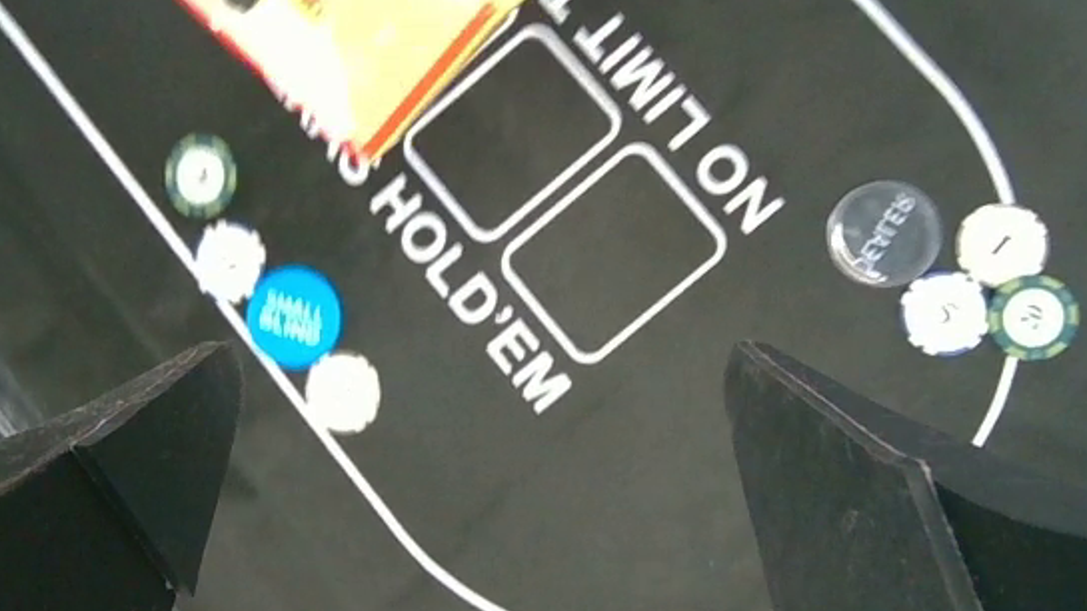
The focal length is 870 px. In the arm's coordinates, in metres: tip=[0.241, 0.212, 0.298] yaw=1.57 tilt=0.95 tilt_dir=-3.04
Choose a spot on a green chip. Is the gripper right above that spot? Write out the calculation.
Green chip: at (1036, 308)
Going straight down, the gripper lands at: (563, 325)
Gap right in the image ≈ 0.220 m
Gap up in the image ≈ 0.005 m
Image right, in the arm's axes = (cos(yaw), sin(yaw)) = (cos(1.57), sin(1.57)) = (0.001, 1.000)
Image up, in the arm's axes = (-sin(yaw), cos(yaw)) = (-1.000, 0.001)
Move = gap right × image right + gap up × image up = 0.220 × (0.001, 1.000) + 0.005 × (-1.000, 0.001) = (-0.005, 0.220) m
New position = tip + move = (0.241, 0.212) + (-0.005, 0.220) = (0.236, 0.432) m
Length of the move = √((-0.005)² + 0.220²) = 0.220 m
Lined up (within 0.02 m)? 0.220 ≥ 0.02, so no
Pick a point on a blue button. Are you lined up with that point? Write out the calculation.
Blue button: at (294, 318)
Going straight down, the gripper lands at: (563, 325)
Gap right in the image ≈ -0.137 m
Gap up in the image ≈ 0.004 m
Image right, in the arm's axes = (cos(yaw), sin(yaw)) = (cos(1.57), sin(1.57)) = (0.001, 1.000)
Image up, in the arm's axes = (-sin(yaw), cos(yaw)) = (-1.000, 0.001)
Move = gap right × image right + gap up × image up = -0.137 × (0.001, 1.000) + 0.004 × (-1.000, 0.001) = (-0.004, -0.137) m
New position = tip + move = (0.241, 0.212) + (-0.004, -0.137) = (0.237, 0.075) m
Length of the move = √((-0.004)² + (-0.137)²) = 0.137 m
Lined up (within 0.02 m)? 0.137 ≥ 0.02, so no
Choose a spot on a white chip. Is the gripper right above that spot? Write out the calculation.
White chip: at (340, 386)
Going straight down, the gripper lands at: (563, 325)
Gap right in the image ≈ -0.114 m
Gap up in the image ≈ -0.030 m
Image right, in the arm's axes = (cos(yaw), sin(yaw)) = (cos(1.57), sin(1.57)) = (0.001, 1.000)
Image up, in the arm's axes = (-sin(yaw), cos(yaw)) = (-1.000, 0.001)
Move = gap right × image right + gap up × image up = -0.114 × (0.001, 1.000) + (-0.030) × (-1.000, 0.001) = (0.030, -0.114) m
New position = tip + move = (0.241, 0.212) + (0.030, -0.114) = (0.271, 0.098) m
Length of the move = √(0.030² + (-0.114)²) = 0.118 m
Lined up (within 0.02 m)? 0.118 ≥ 0.02, so no
